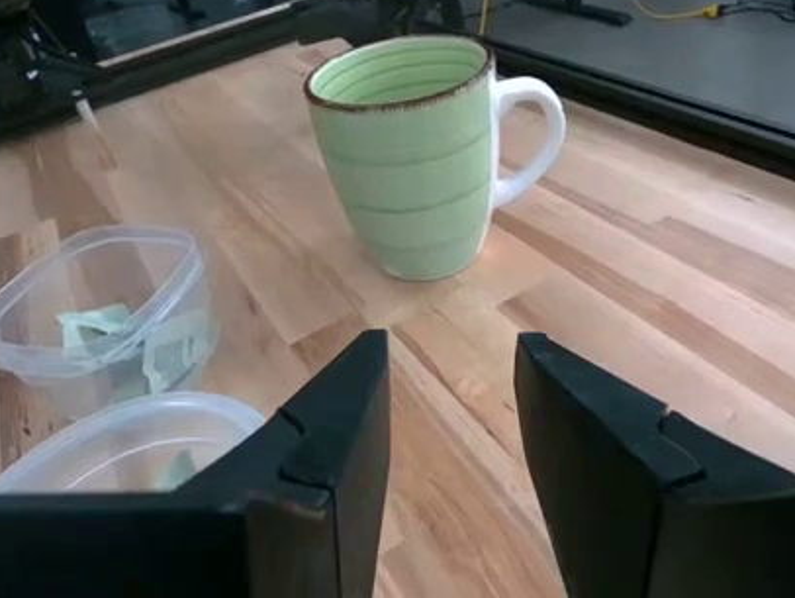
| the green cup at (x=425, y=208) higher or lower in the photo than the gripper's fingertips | higher |
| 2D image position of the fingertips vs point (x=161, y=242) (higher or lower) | lower |
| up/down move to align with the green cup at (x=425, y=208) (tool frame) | down by 32 mm |
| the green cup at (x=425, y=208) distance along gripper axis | 191 mm |
